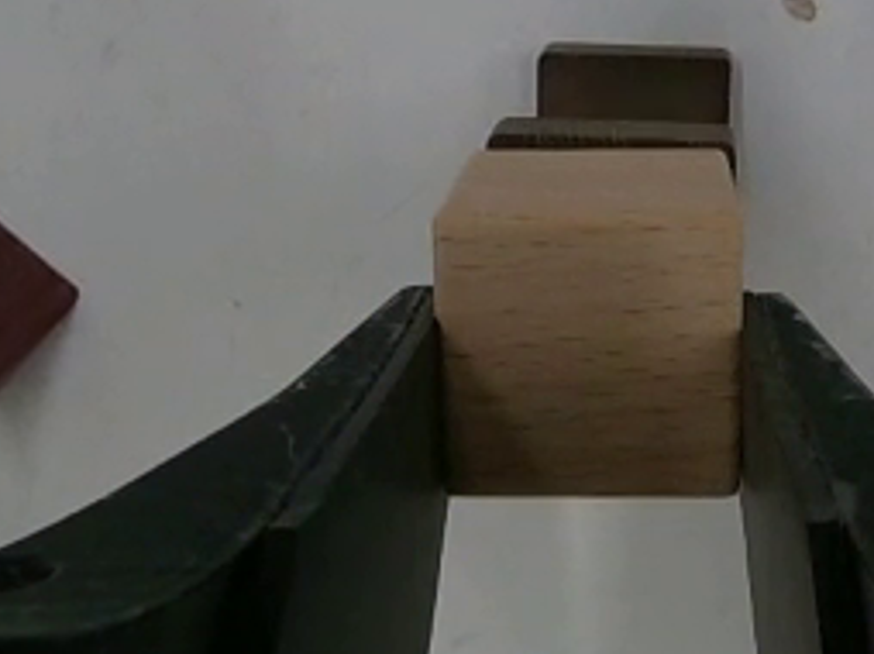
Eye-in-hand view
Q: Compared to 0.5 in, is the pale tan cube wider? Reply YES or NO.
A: YES
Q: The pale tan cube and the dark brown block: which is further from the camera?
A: The dark brown block is deeper.
